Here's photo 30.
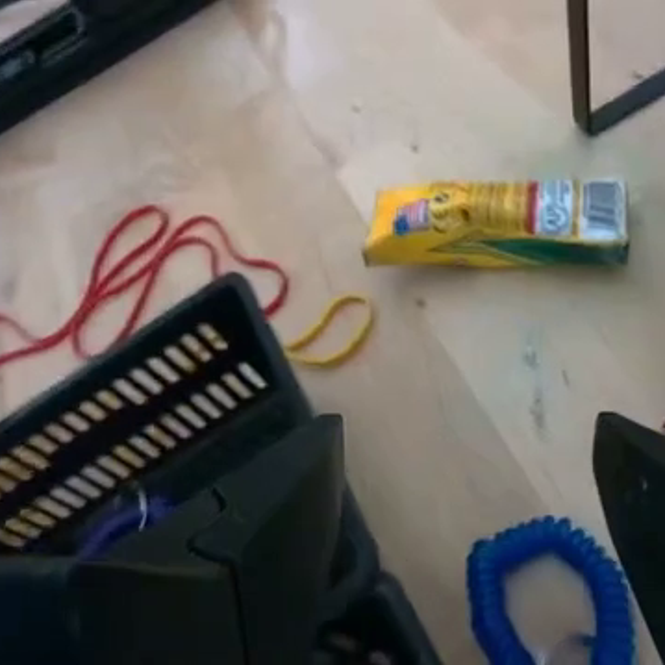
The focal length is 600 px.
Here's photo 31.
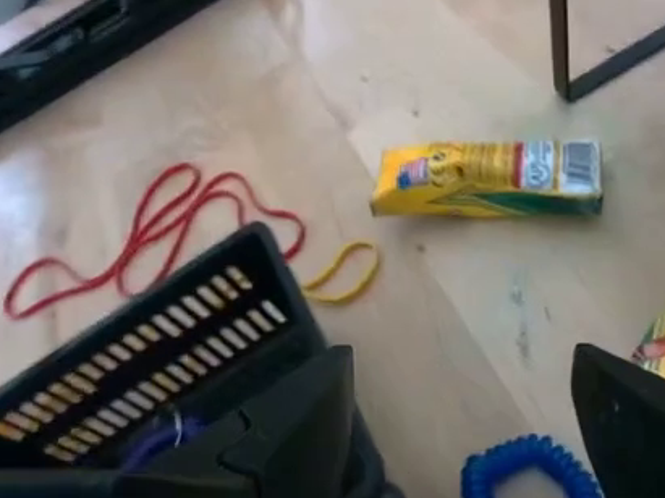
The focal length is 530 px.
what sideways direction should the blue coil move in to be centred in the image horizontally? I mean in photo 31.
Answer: Left.
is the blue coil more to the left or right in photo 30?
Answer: Right.
